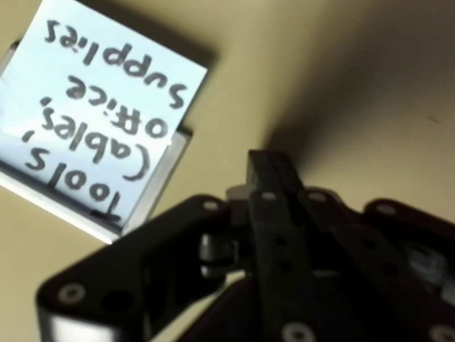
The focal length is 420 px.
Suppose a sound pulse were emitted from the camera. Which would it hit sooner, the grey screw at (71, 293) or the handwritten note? The grey screw.
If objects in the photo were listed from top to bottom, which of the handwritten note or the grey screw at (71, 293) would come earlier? The handwritten note.
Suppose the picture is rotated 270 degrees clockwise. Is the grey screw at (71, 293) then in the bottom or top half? Bottom.
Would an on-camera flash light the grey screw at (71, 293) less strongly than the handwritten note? No.
